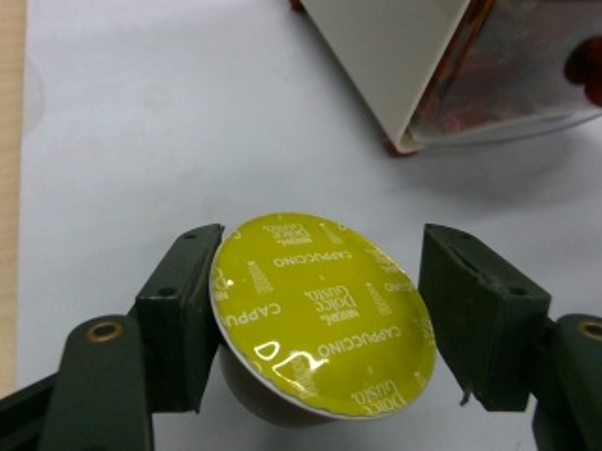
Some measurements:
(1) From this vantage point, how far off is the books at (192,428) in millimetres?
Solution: Not in this picture.
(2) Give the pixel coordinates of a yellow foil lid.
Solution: (322,314)
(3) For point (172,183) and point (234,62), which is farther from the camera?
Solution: Point (234,62).
